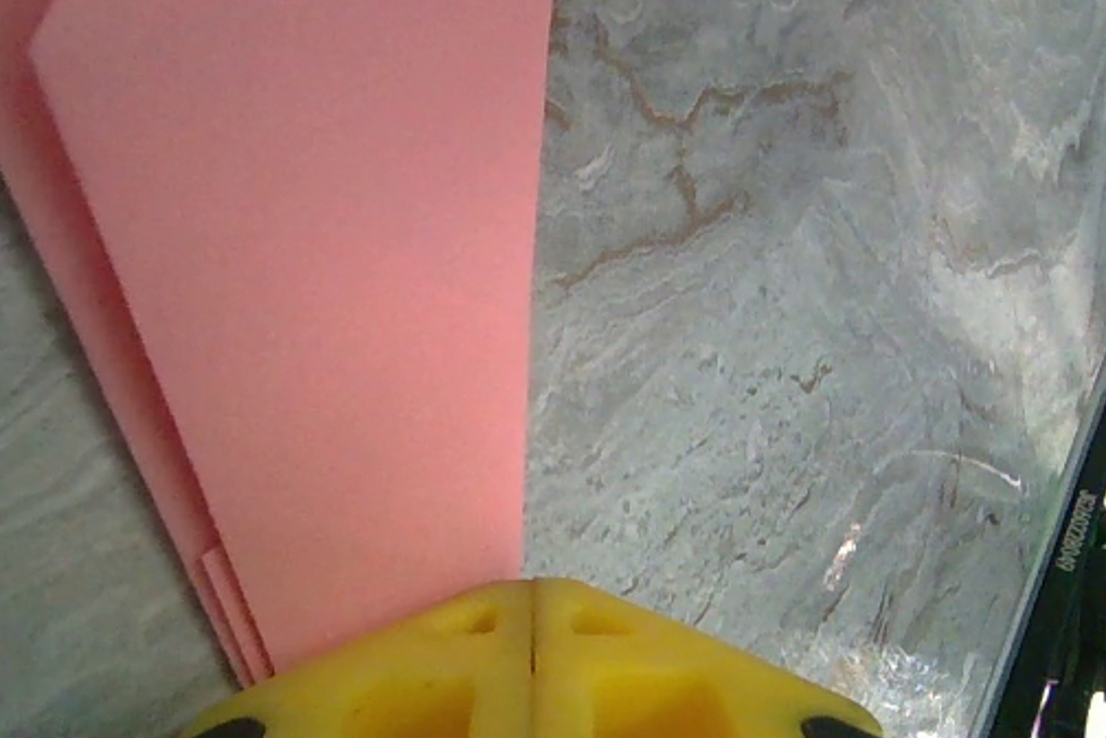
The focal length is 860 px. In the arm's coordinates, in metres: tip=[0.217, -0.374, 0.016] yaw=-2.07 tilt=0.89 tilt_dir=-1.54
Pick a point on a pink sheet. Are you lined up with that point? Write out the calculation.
Pink sheet: pixel (290, 42)
Where the gripper would land if lowered straight down: (488, 616)
Gap right in the picture ≈ -0.027 m
Gap up in the picture ≈ 0.058 m
Picture right, in the arm's axes = (cos(yaw), sin(yaw)) = (cos(-2.07), sin(-2.07)) = (-0.479, -0.878)
Picture up, in the arm's axes = (-sin(yaw), cos(yaw)) = (0.878, -0.479)
Move = gap right × picture right + gap up × picture up = -0.027 × (-0.479, -0.878) + 0.058 × (0.878, -0.479) = (0.064, -0.004) m
Target = tip + move = (0.217, -0.374) + (0.064, -0.004) = (0.281, -0.378) m
Distance to move = √(0.064² + (-0.004)²) = 0.064 m
Lined up (within 0.02 m)? 0.064 ≥ 0.02, so no
